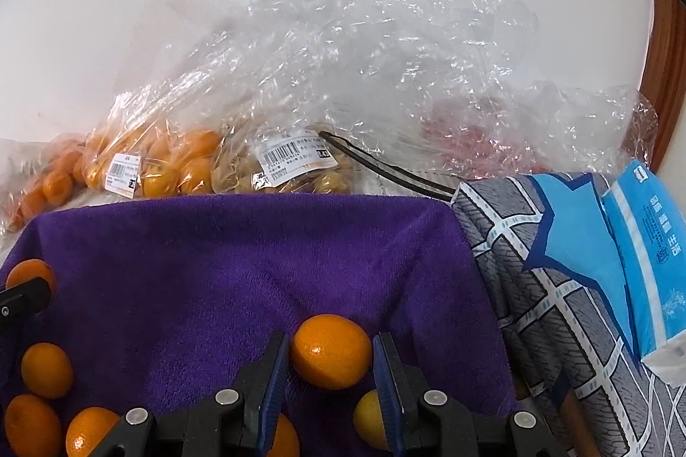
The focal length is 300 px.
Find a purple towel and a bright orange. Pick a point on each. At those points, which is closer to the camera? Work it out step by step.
Purple towel: pixel (173, 293), depth: about 16.1 cm
Bright orange: pixel (332, 351), depth: about 11.1 cm
Compare the depths: 11.1 < 16.1
Closer: bright orange
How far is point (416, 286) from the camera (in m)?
0.149
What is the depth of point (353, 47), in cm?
21.2
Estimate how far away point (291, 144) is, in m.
0.205
